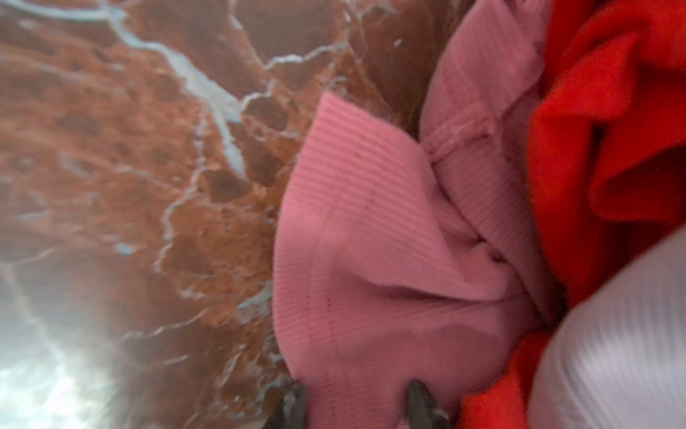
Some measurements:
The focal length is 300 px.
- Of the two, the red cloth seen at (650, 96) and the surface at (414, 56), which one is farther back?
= surface at (414, 56)
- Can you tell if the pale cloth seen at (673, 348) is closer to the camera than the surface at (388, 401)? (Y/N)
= Y
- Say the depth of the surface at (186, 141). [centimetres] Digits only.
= 7
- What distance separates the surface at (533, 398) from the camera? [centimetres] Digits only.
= 7
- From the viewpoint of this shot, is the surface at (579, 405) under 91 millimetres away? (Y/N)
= Y
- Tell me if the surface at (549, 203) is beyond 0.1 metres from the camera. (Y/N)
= N
